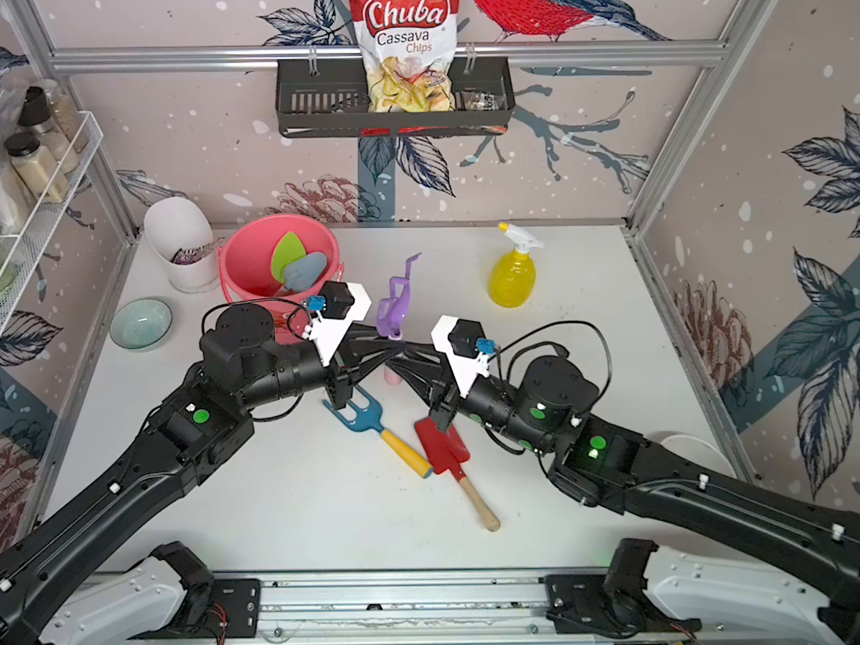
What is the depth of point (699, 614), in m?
0.59
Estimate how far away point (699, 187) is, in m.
1.06
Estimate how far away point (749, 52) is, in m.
0.93
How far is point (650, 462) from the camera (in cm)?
53.1
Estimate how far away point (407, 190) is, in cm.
123.3
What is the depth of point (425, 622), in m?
0.74
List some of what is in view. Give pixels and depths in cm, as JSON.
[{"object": "yellow spray bottle", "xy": [513, 273], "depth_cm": 102.1}, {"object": "aluminium base rail", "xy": [406, 627], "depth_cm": 73.6}, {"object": "red cassava chips bag", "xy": [404, 16], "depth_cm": 81.5}, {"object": "white paper cup", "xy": [179, 230], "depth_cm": 105.0}, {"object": "small green ceramic bowl", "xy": [134, 322], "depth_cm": 102.9}]
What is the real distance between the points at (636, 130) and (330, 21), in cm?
67.7
